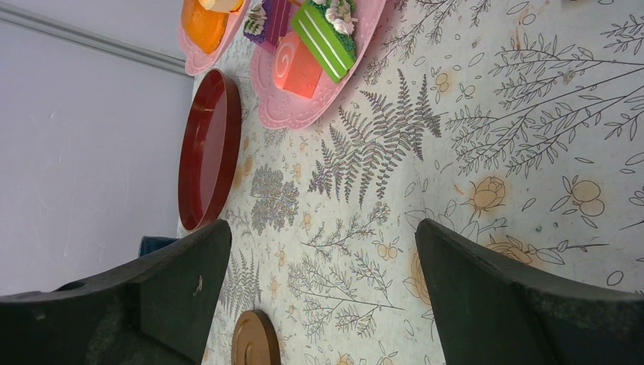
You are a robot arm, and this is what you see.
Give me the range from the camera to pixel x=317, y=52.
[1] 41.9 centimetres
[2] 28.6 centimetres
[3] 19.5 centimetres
2
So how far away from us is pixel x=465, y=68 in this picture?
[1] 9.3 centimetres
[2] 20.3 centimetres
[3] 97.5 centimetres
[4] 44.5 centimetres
2
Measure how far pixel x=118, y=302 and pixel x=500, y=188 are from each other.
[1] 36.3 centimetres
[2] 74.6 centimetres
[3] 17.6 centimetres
3
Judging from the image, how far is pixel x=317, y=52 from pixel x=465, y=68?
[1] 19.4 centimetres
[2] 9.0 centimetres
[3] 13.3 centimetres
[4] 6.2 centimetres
3
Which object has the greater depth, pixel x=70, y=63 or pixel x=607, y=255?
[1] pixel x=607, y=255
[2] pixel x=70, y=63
2
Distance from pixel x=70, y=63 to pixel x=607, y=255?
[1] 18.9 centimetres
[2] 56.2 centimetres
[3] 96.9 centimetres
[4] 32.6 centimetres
3
